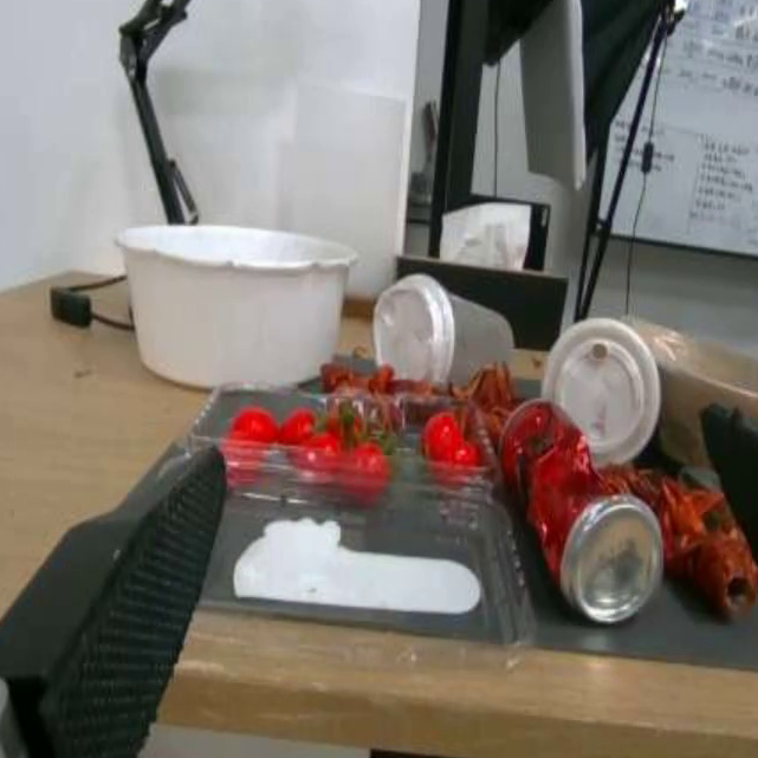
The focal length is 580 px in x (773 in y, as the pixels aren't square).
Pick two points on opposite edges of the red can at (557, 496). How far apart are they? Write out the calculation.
Real size ~ 12.5 cm
Edges: (502, 434), (647, 598)
Apparent size = sqrt((647 - 502)**2 + (598 - 434)**2) = 219 px
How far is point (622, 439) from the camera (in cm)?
41.7
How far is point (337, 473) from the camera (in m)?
0.345
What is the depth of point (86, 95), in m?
0.780
